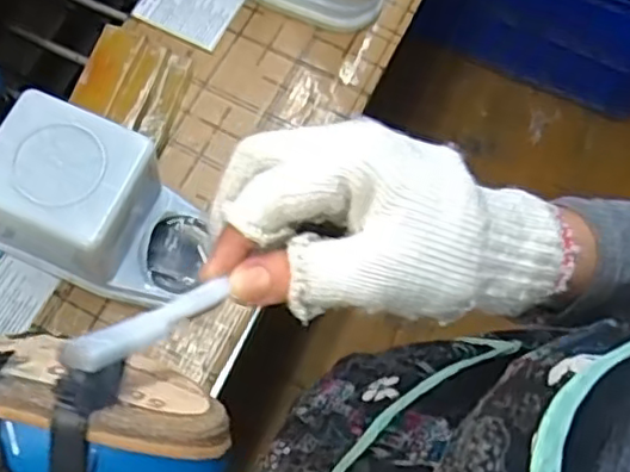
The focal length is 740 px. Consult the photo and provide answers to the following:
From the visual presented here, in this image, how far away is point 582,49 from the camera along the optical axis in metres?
1.59

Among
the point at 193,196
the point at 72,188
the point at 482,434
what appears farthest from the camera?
the point at 193,196

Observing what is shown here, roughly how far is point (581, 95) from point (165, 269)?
4.571 feet

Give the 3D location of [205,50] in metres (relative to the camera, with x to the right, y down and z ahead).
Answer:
(-0.103, -0.172, 0.673)

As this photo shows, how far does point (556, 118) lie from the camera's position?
1722 millimetres

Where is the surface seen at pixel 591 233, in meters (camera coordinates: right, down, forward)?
(0.111, -0.002, 0.323)

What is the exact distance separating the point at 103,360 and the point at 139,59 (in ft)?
1.50

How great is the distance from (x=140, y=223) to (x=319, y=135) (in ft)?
0.96

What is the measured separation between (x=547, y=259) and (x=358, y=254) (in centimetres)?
7.9

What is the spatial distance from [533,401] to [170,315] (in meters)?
0.12

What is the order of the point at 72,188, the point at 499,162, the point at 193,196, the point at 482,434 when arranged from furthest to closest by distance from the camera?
the point at 499,162 → the point at 193,196 → the point at 72,188 → the point at 482,434

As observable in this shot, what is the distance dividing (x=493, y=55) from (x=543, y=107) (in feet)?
0.54

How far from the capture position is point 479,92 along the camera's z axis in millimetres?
1728

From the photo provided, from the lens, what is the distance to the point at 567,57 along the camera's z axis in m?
1.64

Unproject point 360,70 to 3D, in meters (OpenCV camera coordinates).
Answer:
(0.039, -0.153, 0.688)

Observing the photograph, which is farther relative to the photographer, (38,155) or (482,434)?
(38,155)

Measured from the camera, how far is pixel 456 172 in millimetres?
300

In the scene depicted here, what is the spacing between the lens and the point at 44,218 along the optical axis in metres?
0.48

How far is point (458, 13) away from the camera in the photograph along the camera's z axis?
1.60m

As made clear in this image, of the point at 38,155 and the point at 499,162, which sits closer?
the point at 38,155

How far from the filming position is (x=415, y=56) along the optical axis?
1694mm

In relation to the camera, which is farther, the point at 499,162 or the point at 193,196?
the point at 499,162

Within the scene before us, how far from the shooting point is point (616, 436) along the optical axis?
24.7 cm
